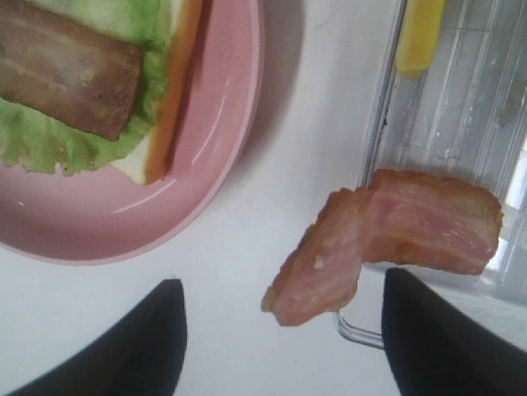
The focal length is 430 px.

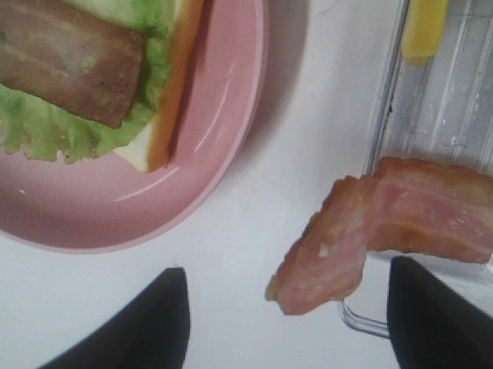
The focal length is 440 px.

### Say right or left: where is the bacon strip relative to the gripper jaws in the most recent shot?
left

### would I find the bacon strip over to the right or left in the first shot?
left

